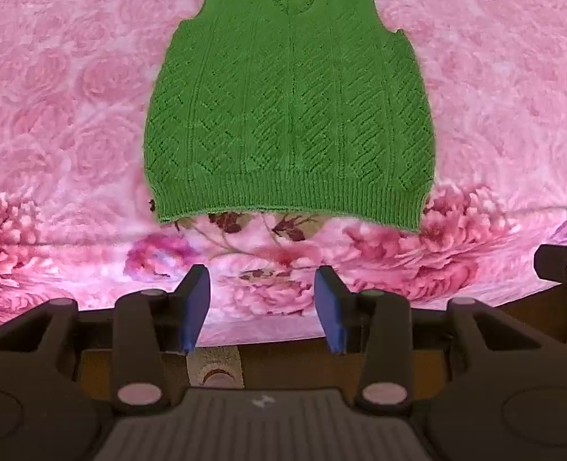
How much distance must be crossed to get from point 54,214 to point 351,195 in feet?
1.238

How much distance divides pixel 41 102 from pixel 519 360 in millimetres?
701

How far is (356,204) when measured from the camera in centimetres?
50.0

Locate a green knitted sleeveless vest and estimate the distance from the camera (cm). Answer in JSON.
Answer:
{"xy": [290, 101], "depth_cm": 55.1}

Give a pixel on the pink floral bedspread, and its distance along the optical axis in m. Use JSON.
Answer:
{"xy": [18, 84], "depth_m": 0.589}

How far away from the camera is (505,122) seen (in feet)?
1.928

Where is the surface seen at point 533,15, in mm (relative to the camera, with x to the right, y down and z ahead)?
(572, -453, 729)

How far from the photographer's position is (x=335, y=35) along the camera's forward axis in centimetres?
64.2

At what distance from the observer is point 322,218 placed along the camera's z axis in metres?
0.505

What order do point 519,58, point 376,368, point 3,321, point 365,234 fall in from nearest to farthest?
1. point 376,368
2. point 365,234
3. point 3,321
4. point 519,58

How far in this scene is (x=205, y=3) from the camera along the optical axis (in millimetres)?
680

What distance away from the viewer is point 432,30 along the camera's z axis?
0.686m

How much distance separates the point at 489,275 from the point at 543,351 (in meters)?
0.631

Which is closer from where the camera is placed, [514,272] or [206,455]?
[206,455]

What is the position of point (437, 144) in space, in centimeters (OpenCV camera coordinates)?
(21.8, -11.6, 55.9)

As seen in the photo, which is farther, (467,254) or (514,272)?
(514,272)

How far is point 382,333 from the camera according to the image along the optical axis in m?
0.086

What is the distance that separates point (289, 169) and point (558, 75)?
0.583 meters

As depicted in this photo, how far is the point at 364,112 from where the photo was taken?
1.820 feet
